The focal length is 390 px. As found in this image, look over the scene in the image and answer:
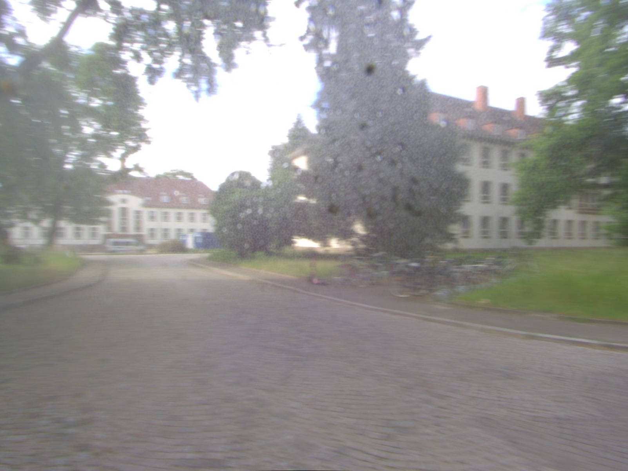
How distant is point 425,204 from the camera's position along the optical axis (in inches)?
891

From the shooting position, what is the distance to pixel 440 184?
2260 centimetres

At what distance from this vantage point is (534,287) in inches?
379

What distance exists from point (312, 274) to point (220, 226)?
45.7 ft

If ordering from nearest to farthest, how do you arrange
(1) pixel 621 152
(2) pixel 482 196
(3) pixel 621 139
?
(3) pixel 621 139 → (1) pixel 621 152 → (2) pixel 482 196

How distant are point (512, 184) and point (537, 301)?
3784 cm

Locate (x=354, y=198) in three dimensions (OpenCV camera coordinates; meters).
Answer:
(2.08, -1.85, 19.89)

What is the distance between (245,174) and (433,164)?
45.2 ft

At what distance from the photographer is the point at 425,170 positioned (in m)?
22.9

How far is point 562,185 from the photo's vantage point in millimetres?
25080

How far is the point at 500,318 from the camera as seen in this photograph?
26.7 feet

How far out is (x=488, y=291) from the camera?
406 inches

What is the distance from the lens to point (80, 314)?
27.0ft

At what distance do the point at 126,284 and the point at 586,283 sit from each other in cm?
1467

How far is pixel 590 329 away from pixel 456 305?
286 centimetres

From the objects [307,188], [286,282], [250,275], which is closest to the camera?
[286,282]

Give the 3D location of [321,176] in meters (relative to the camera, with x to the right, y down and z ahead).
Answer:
(0.40, -3.09, 21.21)

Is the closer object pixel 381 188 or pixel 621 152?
pixel 381 188

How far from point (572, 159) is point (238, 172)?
22.9 m

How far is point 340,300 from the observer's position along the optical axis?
35.8 ft

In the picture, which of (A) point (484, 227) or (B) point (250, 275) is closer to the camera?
(B) point (250, 275)

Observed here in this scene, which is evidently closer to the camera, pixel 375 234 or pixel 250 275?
pixel 250 275

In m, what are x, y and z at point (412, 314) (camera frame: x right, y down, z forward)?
(2.20, 1.72, 8.70)
